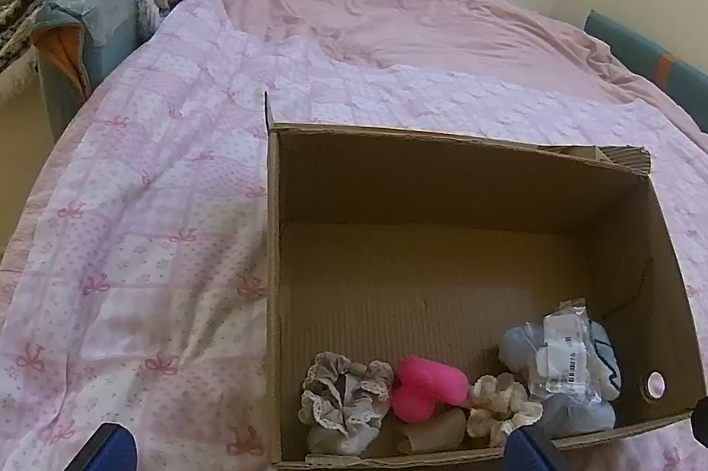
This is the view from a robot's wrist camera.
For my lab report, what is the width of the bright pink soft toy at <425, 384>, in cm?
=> 4.5 centimeters.
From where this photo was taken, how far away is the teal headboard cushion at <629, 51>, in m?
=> 1.061 meters.
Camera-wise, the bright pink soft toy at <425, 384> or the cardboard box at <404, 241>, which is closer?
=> The bright pink soft toy.
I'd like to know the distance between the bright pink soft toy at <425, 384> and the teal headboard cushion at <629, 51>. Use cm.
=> 149.6 centimeters.
